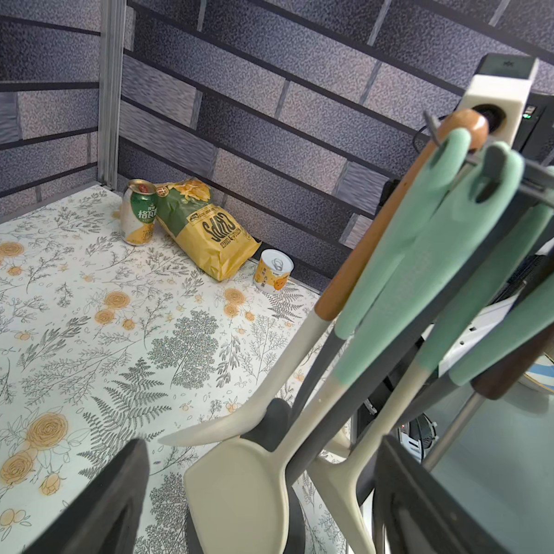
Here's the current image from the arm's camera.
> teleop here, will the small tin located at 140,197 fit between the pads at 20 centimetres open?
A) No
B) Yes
B
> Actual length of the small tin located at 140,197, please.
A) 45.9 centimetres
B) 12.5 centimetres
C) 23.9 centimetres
B
